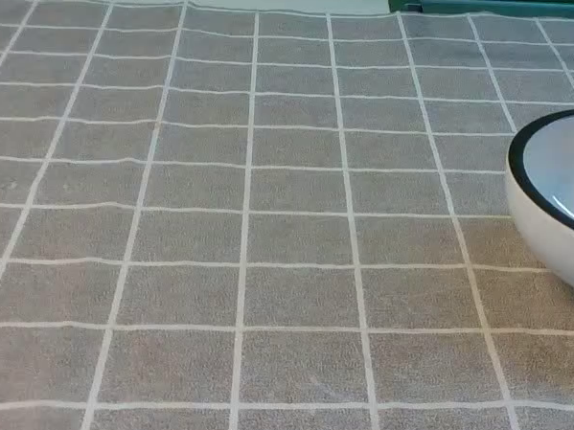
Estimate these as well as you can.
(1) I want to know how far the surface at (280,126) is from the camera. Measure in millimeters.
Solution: Somewhere near 460 mm.
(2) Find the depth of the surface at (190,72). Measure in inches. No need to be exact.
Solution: Looks like 20 in.
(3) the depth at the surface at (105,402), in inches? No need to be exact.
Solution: Its depth is about 12 in.
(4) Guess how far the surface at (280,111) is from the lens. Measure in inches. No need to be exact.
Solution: 19 in, roughly.
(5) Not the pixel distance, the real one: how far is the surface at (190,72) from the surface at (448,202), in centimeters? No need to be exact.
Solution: roughly 18 cm
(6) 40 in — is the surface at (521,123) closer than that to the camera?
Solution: Yes.
